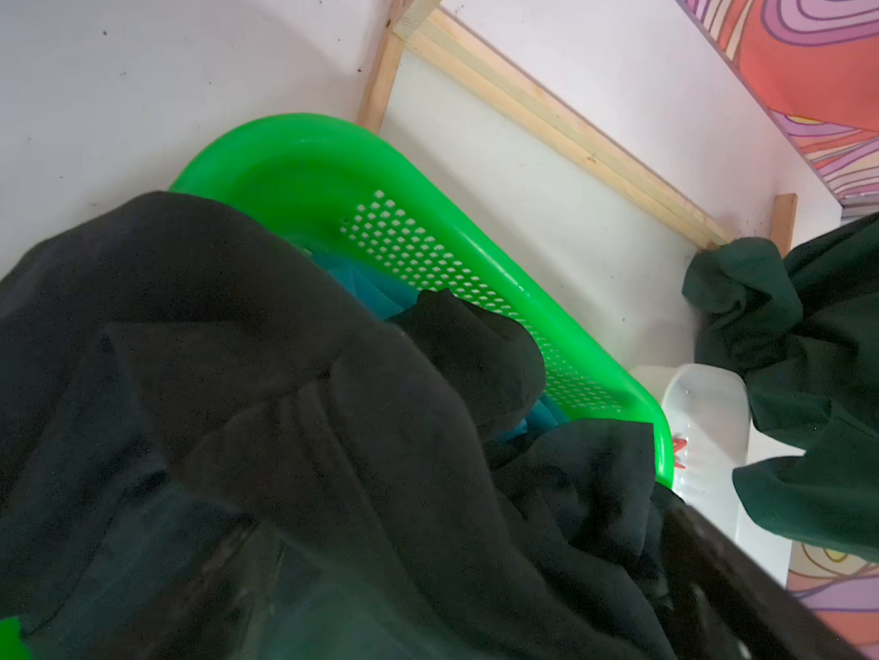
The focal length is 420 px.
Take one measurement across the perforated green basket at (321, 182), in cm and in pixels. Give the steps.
Physical size ≈ 27.3 cm
Opposite edges: (226, 134), (629, 374)
Size in pixels = √((629 - 226)² + (374 - 134)²) = 469 px
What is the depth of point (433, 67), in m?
0.322
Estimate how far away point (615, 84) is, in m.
0.433
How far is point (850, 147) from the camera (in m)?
0.666
